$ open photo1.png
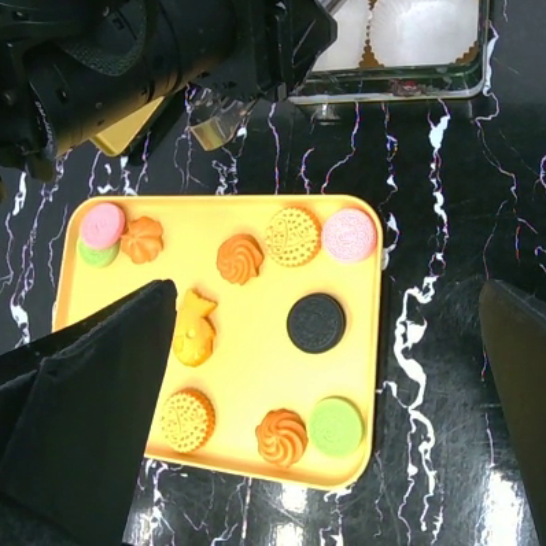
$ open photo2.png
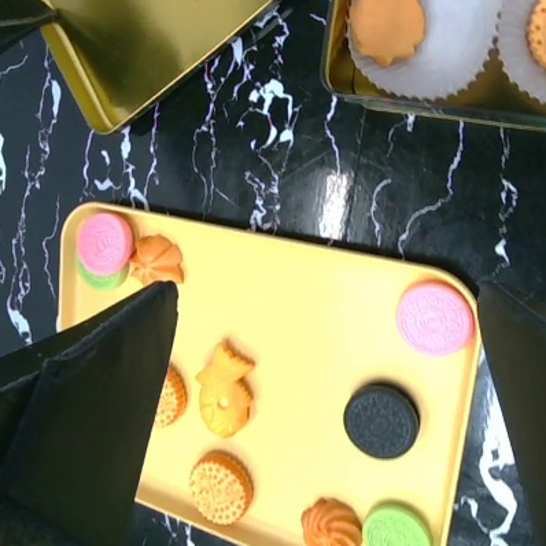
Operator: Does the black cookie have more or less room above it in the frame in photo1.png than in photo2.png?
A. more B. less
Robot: B
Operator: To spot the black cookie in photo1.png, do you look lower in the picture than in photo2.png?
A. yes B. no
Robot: B
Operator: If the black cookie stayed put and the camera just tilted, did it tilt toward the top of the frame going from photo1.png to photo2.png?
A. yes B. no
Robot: A
